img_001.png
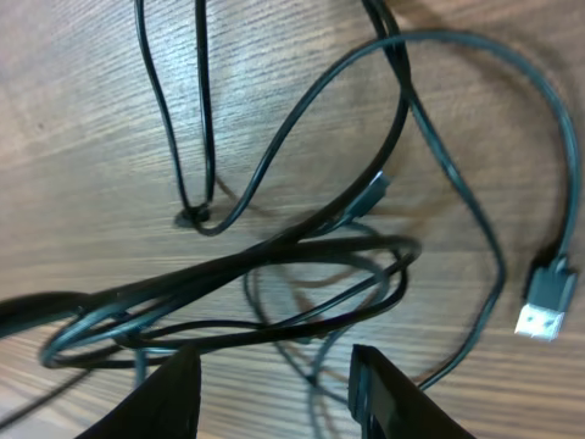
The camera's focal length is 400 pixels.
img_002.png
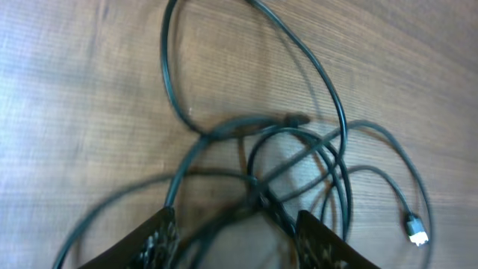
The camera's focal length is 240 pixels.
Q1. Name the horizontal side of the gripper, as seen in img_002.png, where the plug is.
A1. Right

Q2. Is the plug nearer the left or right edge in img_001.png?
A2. Right

